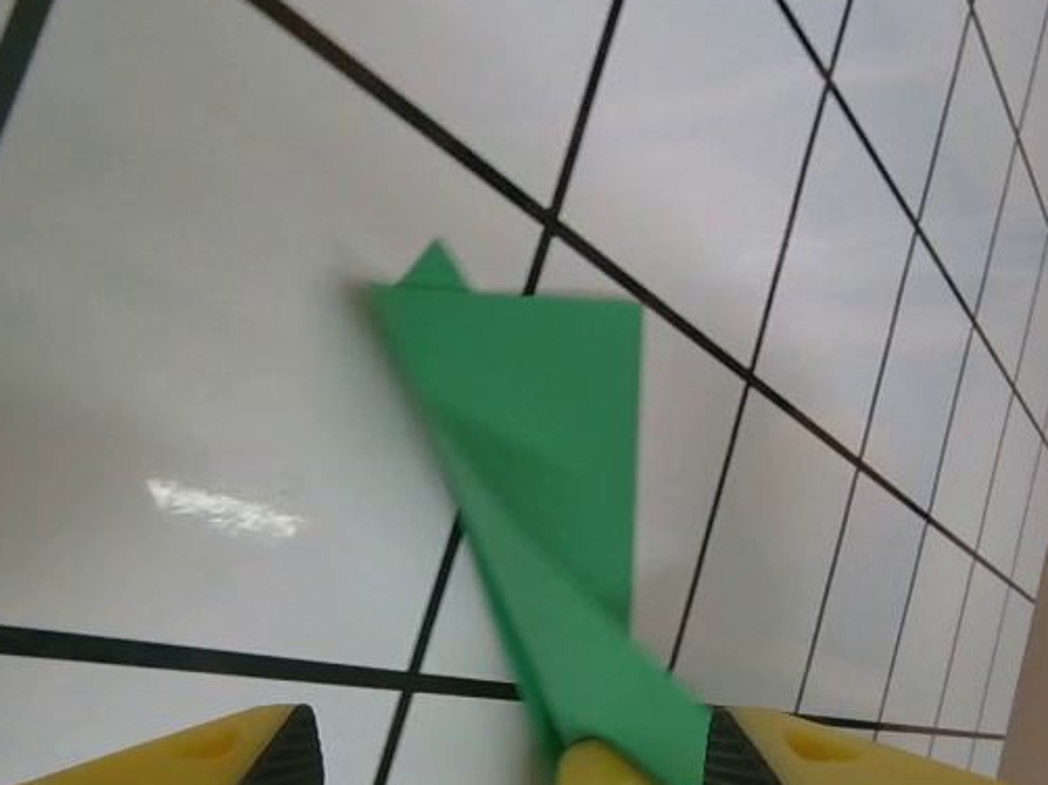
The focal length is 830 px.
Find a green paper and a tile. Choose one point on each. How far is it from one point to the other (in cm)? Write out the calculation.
Green paper: pixel (527, 385), depth: about 17.7 cm
Tile: pixel (186, 458), depth: about 12.6 cm
Difference across the image: about 5.6 cm
Depth difference = 17.7 - 12.6 = 5.1 cm
Total distance = sqrt(difference across the image^2 + depth difference^2) = sqrt(5.6^2 + 5.1^2) = 7.6 cm
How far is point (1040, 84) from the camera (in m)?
0.431
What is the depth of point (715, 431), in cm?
23.8
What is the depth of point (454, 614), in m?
0.172
